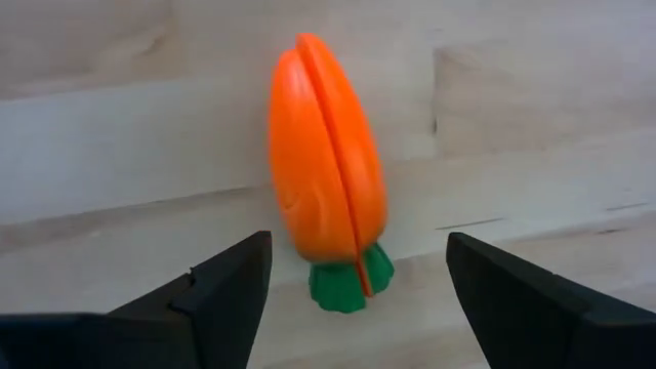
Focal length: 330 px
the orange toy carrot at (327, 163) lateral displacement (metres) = left: 0.011
